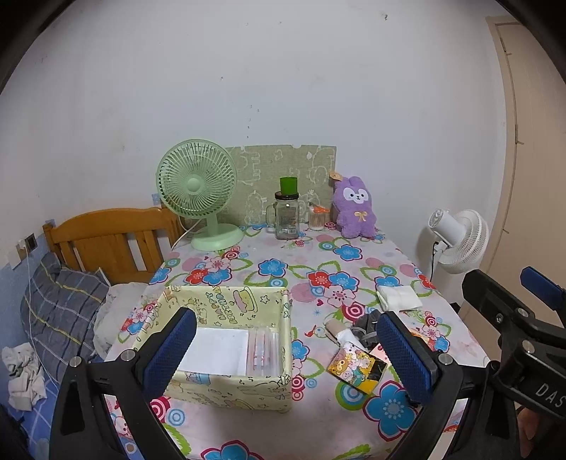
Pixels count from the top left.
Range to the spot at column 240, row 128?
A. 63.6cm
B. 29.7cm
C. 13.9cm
A
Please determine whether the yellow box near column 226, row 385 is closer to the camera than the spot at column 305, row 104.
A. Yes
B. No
A
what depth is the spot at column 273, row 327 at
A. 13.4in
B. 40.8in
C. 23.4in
A
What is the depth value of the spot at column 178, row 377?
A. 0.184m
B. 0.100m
A
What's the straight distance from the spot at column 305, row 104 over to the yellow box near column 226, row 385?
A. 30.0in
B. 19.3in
A
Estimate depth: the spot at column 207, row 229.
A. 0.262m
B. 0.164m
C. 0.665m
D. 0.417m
C
